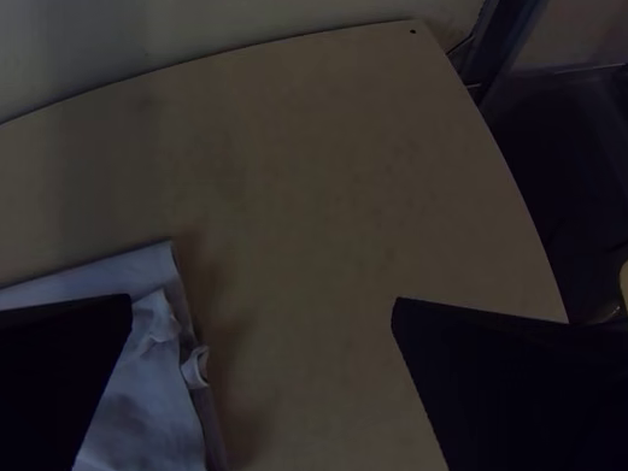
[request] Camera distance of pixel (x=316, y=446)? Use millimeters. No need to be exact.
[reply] Around 281 mm.
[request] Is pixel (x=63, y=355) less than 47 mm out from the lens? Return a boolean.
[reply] False
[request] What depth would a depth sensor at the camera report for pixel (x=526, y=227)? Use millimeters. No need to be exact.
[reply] The depth is 344 mm.
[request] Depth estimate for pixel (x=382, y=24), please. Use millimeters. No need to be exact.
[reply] Roughly 409 mm from the viewpoint.
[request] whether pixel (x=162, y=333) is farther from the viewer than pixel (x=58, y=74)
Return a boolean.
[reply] False
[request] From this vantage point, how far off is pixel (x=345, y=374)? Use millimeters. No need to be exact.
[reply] The depth is 299 mm.
